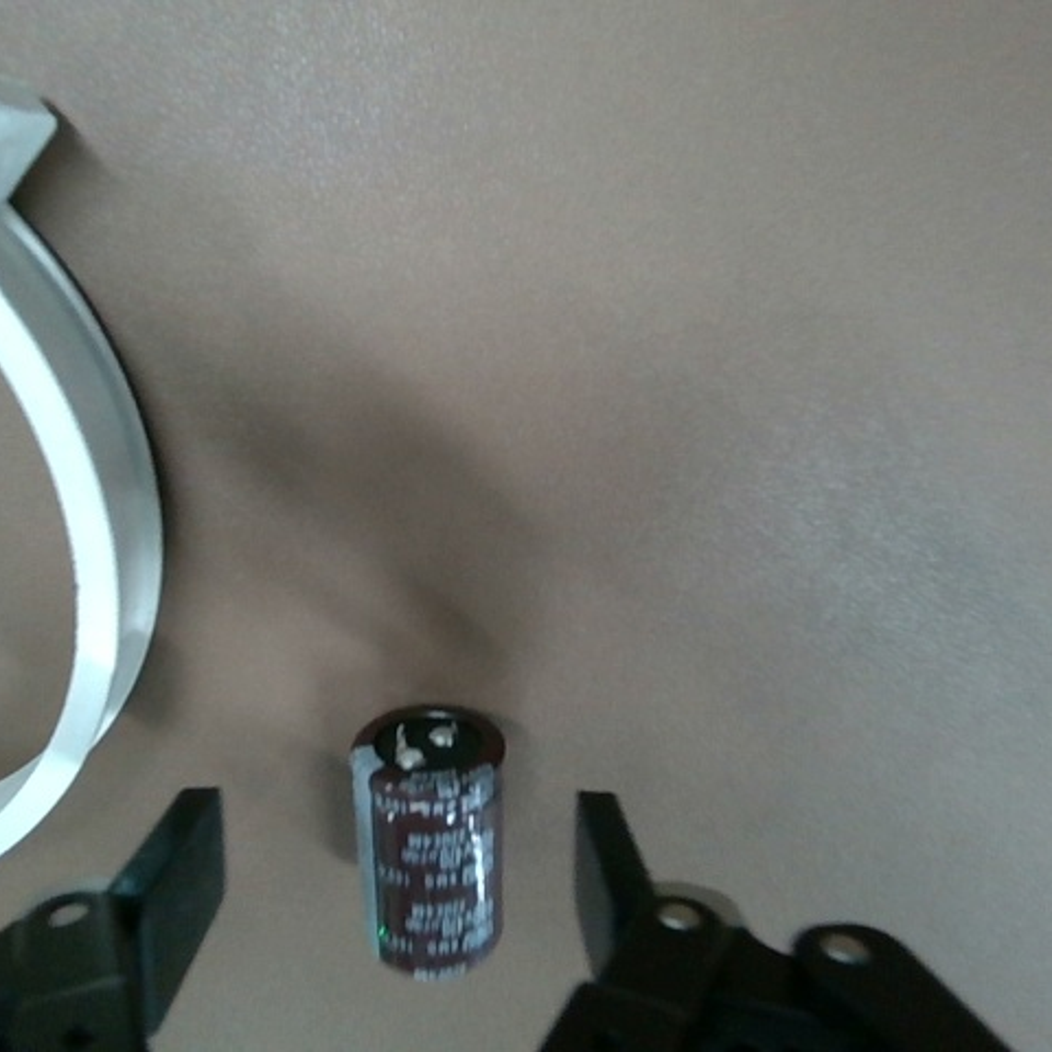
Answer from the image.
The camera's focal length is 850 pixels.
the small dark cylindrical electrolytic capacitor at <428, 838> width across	2.8 cm.
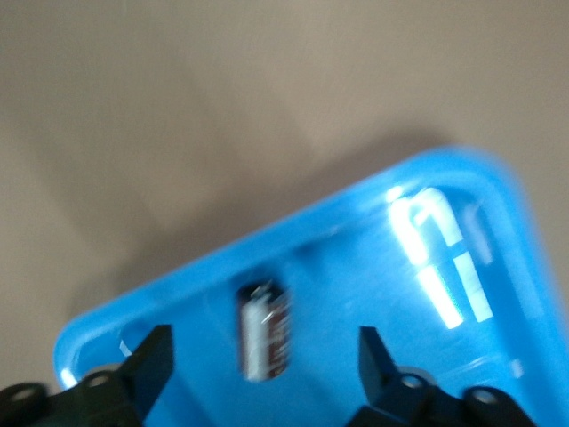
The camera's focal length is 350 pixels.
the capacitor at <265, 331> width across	3.0 cm.
